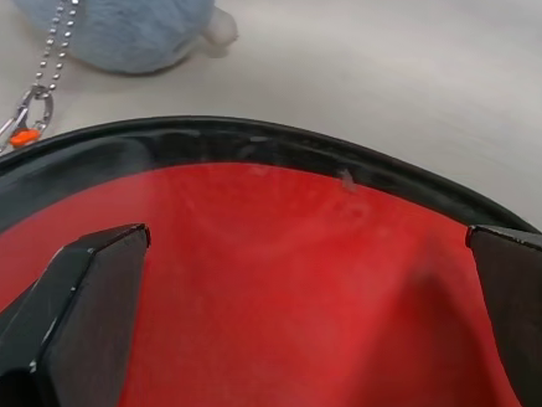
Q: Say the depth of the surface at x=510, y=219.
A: 5.2 in
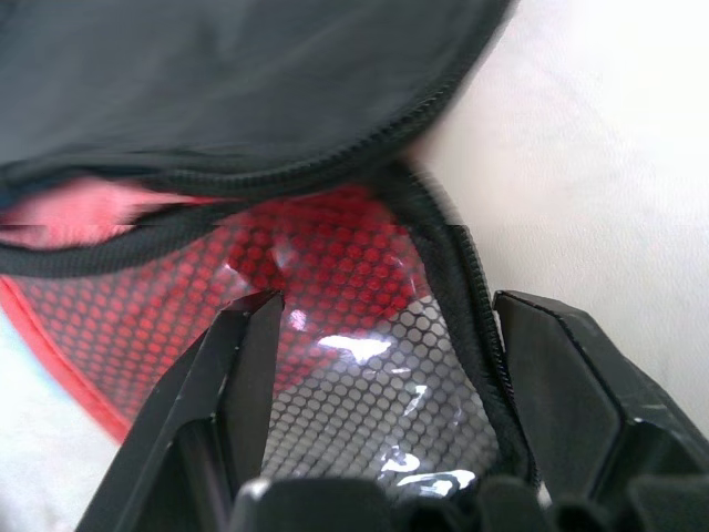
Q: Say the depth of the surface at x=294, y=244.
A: 4.4 in
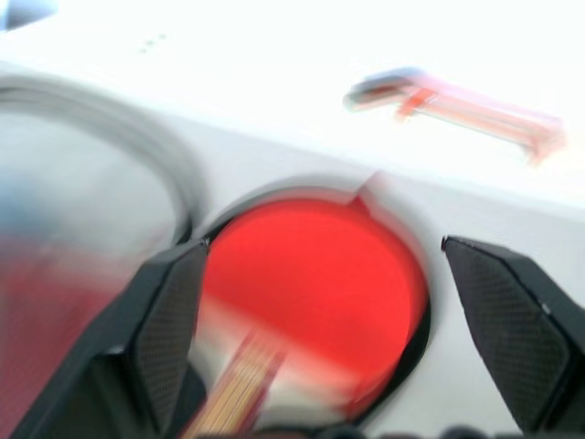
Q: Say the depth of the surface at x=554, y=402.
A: 2.5 in
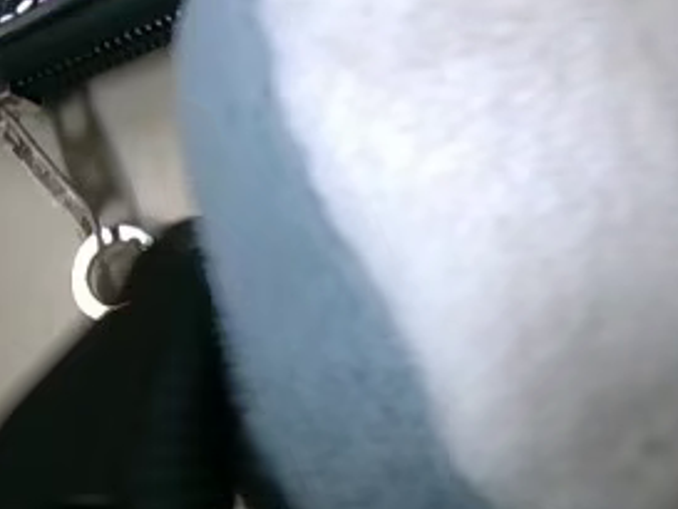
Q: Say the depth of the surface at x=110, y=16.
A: 5.5 in
